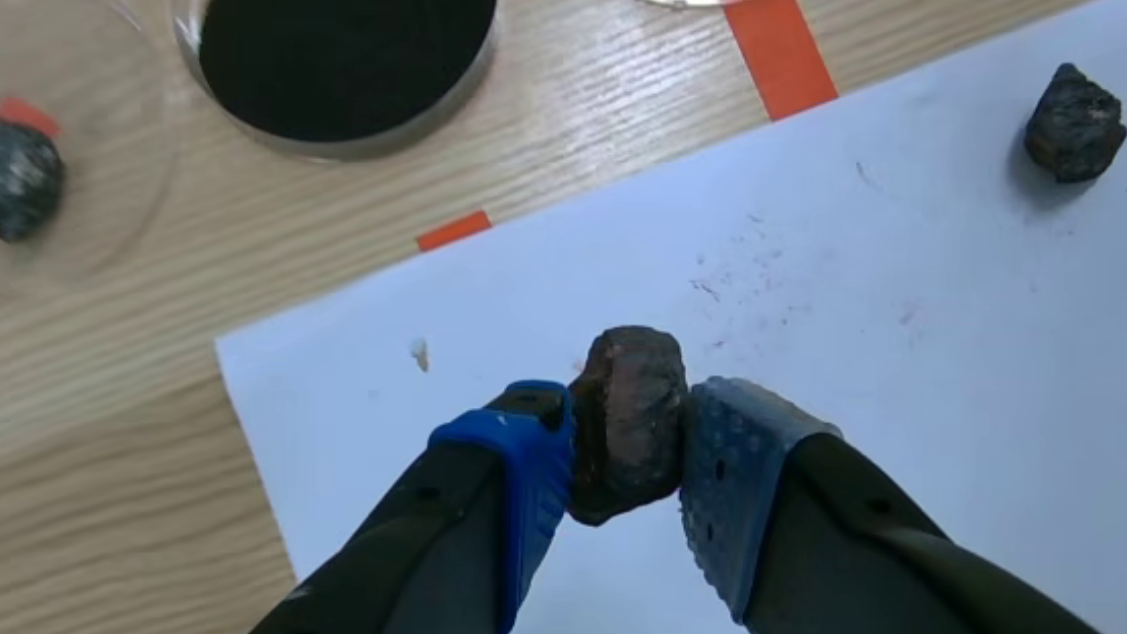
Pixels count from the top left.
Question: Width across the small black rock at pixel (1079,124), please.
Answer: About 0.023m across.

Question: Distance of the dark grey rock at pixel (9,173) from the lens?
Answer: Looks like 0.196m.

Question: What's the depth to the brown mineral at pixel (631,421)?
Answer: Its depth is about 0.147m.

